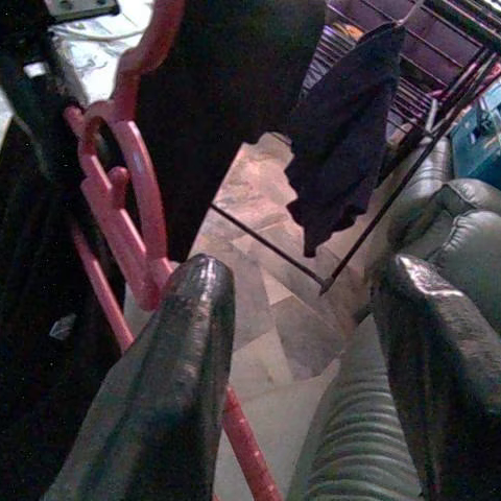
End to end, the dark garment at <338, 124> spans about 0.30m.
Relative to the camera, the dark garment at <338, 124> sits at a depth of 0.62m.
